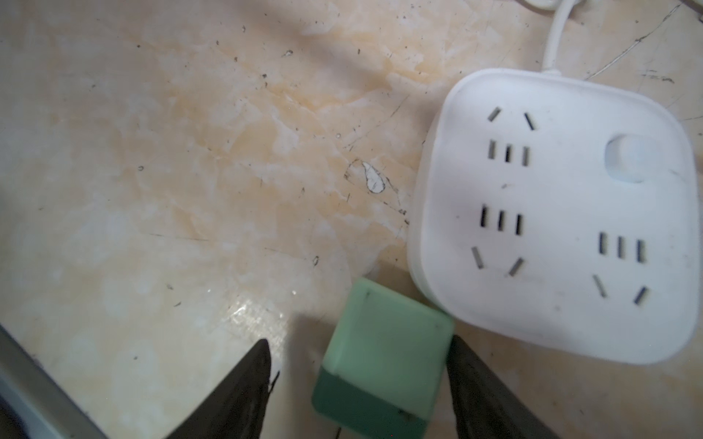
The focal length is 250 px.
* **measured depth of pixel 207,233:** 0.121 m.
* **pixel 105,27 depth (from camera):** 0.145 m.
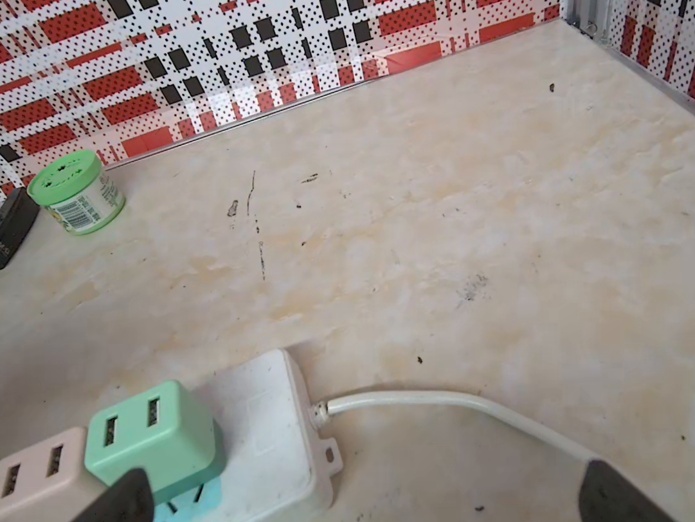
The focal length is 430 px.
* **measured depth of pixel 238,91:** 0.552 m.
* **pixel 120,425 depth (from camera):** 0.184 m.
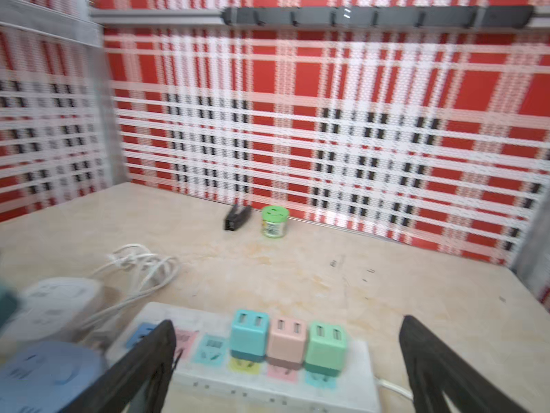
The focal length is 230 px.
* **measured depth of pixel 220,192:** 0.784 m.
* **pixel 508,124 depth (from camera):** 0.457 m.
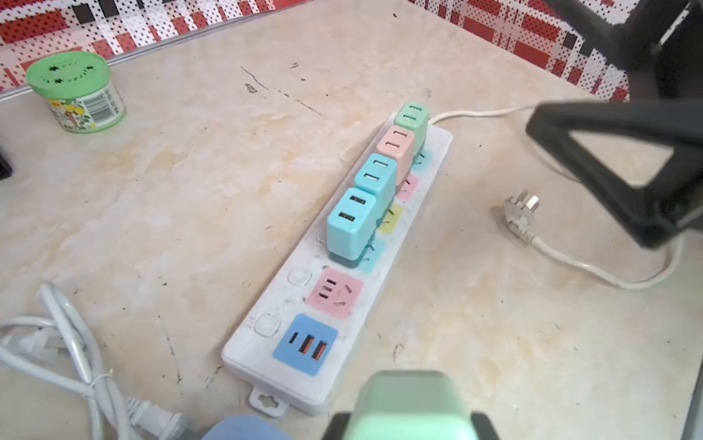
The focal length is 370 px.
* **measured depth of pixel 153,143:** 0.445 m.
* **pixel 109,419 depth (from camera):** 0.250 m.
